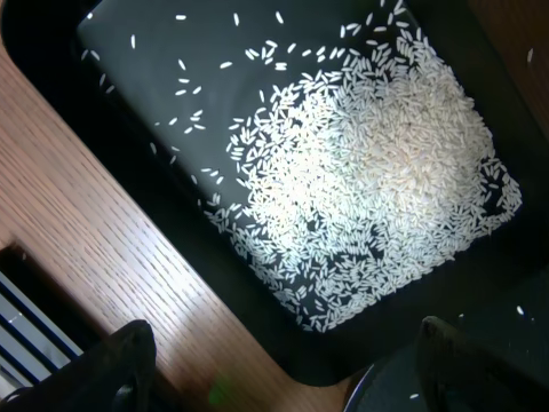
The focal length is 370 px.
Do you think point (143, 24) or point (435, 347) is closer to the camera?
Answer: point (435, 347)
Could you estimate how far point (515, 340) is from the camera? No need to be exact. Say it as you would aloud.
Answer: twenty-five centimetres
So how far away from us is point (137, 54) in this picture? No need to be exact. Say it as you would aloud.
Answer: twenty-two centimetres
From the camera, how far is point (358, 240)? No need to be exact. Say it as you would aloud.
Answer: twenty-four centimetres
